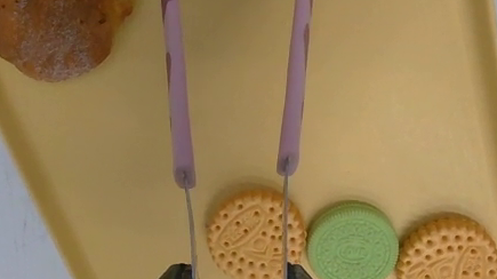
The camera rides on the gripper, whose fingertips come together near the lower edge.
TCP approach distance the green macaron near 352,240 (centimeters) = 6
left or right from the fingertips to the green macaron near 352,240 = right
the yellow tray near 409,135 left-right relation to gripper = right
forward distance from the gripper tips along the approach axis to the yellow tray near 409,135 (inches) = 4
